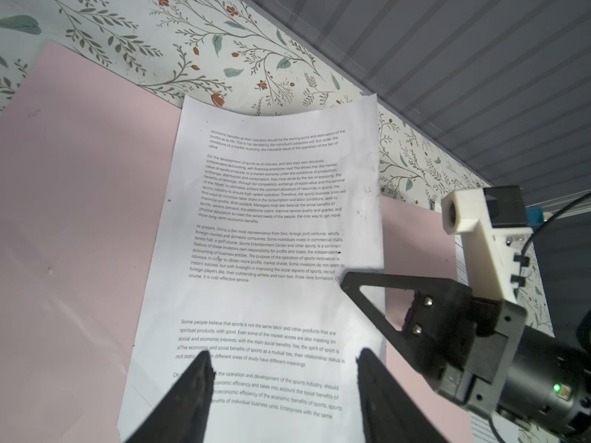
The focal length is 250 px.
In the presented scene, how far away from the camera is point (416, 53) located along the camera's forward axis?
0.44 m

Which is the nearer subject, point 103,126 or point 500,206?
point 500,206

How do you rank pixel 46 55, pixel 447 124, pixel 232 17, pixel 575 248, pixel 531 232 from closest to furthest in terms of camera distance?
1. pixel 531 232
2. pixel 46 55
3. pixel 232 17
4. pixel 447 124
5. pixel 575 248

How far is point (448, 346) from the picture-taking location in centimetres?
17.4

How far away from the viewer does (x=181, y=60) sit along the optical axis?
28.1 cm

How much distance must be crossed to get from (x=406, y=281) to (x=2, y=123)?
33.5cm

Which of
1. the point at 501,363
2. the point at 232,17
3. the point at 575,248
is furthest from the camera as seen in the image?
the point at 575,248

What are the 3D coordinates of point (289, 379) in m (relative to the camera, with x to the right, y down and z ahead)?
(-0.006, 0.131, 0.220)

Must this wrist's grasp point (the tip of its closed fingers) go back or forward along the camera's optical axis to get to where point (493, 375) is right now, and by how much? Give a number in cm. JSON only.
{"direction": "forward", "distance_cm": 5.3}

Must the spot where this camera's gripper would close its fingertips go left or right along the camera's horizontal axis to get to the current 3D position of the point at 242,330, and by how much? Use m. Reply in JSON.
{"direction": "left", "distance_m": 0.045}

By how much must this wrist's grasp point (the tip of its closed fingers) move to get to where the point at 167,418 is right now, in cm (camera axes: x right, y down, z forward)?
(-2.8, -0.4, -3.2)

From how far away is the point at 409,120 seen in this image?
0.56m

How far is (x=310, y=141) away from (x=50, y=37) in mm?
260

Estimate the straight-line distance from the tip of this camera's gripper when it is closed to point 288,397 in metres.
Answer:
0.15

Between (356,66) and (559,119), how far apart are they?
0.41 meters

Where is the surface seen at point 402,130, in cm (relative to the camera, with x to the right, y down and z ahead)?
(20.6, -16.5, 49.2)

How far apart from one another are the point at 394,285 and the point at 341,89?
1.117 ft

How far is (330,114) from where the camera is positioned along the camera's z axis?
0.948 feet

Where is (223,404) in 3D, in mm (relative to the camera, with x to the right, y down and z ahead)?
(-62, 147, 210)

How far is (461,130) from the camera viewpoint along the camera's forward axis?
1.839 ft

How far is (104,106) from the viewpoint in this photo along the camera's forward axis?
0.738 feet

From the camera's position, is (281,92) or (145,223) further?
(281,92)

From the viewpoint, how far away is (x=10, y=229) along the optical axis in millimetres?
171

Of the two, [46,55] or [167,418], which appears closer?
[167,418]

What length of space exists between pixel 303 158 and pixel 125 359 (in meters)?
0.24

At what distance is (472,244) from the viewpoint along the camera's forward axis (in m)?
0.20
